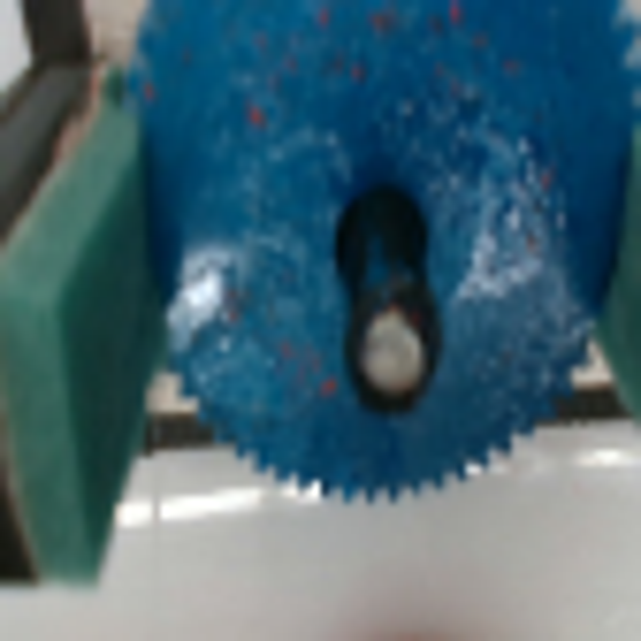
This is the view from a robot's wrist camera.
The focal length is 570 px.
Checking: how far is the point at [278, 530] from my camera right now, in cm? 37.7 centimeters
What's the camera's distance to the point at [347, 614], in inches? 15.5 inches
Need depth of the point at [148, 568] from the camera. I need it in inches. 15.4 inches
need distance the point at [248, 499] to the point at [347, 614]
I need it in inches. 4.8 inches
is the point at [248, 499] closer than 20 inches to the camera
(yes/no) yes
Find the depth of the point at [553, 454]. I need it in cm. 37.6 centimeters
